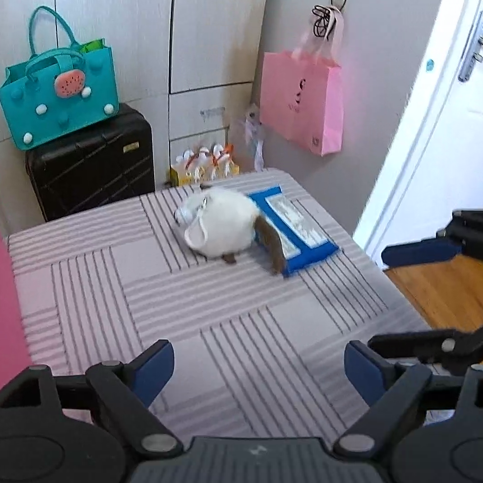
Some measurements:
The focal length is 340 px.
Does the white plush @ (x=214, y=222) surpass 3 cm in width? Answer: yes
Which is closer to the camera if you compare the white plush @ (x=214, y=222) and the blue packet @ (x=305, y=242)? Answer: the white plush
